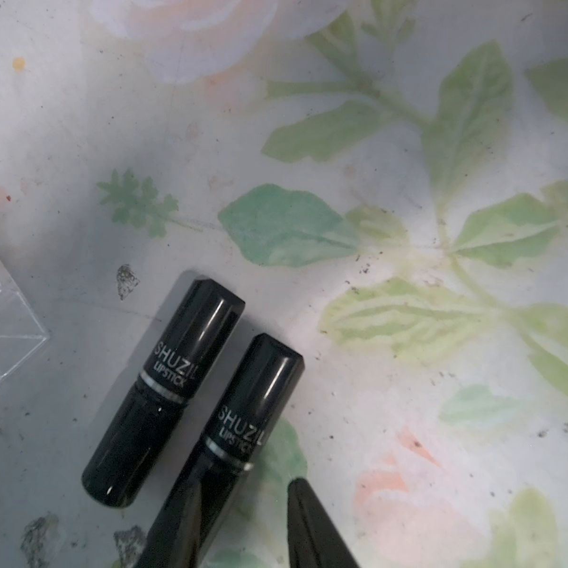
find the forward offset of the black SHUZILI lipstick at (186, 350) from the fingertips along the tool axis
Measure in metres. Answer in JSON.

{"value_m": 0.026}

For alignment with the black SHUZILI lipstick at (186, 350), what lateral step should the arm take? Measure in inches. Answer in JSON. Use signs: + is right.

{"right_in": -0.8}

